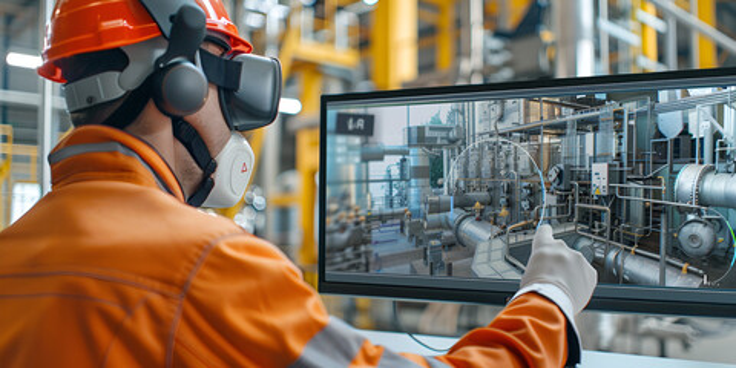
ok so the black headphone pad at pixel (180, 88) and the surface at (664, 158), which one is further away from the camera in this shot The surface at (664, 158)
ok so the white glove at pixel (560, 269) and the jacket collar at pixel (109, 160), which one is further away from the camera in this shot The white glove
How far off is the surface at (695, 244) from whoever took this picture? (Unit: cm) 99.6 centimetres
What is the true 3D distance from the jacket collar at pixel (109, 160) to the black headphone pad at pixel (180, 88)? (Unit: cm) 12.9 centimetres
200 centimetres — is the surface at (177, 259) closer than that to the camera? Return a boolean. True
